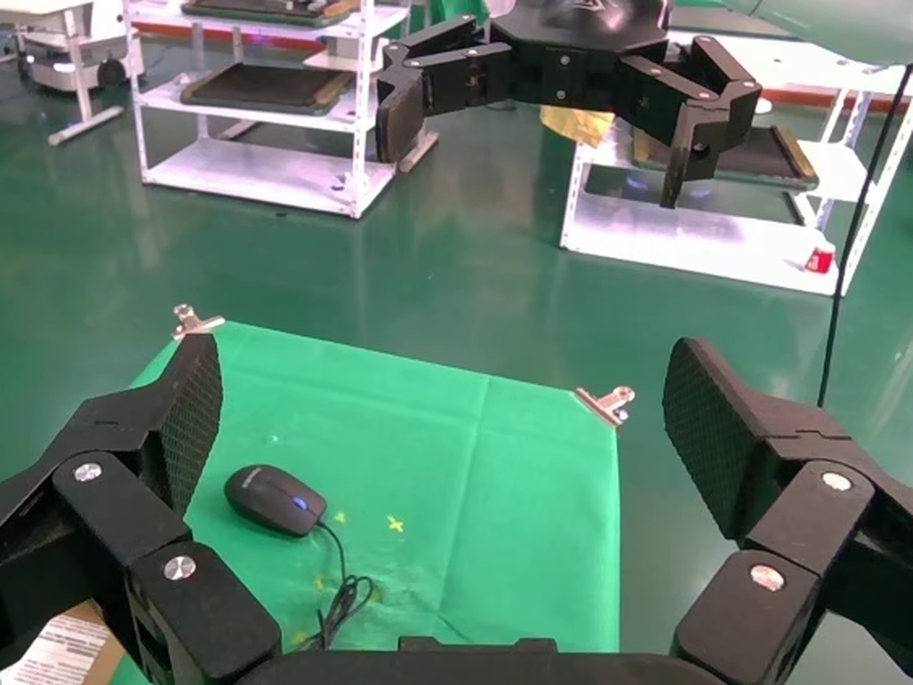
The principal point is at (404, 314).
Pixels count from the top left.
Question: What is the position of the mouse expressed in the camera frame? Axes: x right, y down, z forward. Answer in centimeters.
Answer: (-12.4, 17.4, 66.1)

